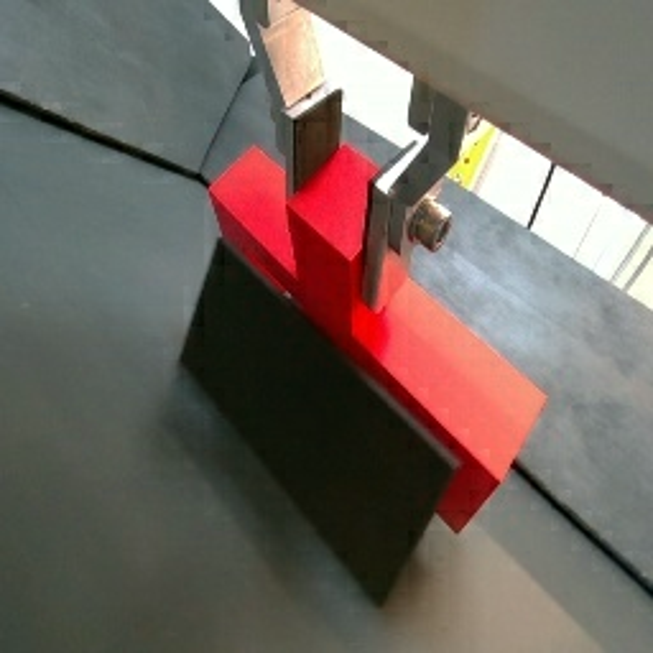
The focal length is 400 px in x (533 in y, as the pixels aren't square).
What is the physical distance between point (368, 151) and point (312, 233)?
393mm

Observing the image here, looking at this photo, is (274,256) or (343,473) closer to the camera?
(343,473)

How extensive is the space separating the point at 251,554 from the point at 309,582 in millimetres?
21

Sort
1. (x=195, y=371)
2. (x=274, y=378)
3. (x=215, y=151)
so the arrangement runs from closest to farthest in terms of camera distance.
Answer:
(x=274, y=378)
(x=195, y=371)
(x=215, y=151)

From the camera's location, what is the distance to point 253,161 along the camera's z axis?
0.198m

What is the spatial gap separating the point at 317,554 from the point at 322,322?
65mm

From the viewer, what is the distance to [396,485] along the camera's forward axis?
13.5 centimetres

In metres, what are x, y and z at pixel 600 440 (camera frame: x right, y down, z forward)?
(0.233, 0.069, 0.327)

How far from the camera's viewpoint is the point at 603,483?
1.023 ft

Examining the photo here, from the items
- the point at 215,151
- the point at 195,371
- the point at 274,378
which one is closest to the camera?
the point at 274,378

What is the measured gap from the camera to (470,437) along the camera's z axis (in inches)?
5.24

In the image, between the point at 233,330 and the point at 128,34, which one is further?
the point at 128,34

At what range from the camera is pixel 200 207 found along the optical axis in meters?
0.416

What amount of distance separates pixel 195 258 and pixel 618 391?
14.36 inches

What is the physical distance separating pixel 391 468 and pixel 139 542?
79 mm

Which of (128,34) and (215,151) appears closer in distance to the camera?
(128,34)

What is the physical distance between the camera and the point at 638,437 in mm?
325

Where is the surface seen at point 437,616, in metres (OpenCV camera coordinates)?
(0.045, 0.082, 0.151)

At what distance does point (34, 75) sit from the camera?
1.109ft

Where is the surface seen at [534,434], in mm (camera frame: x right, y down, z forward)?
(181, 66, 333)

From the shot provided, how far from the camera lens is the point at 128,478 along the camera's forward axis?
123 millimetres

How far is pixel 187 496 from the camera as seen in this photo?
0.131 meters

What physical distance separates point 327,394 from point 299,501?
0.035 meters
